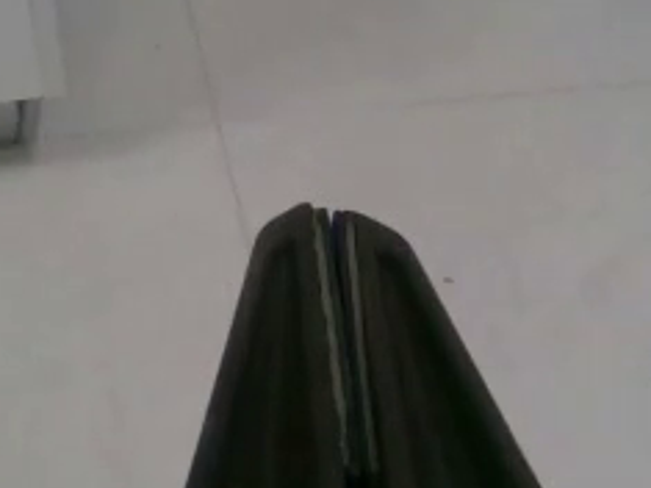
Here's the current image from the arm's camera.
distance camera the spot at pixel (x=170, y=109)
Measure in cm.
97.3 centimetres.

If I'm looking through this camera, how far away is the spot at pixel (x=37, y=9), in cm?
77.8 centimetres.

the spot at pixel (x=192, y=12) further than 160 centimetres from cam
No.

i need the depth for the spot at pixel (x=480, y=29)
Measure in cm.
110.2 centimetres.

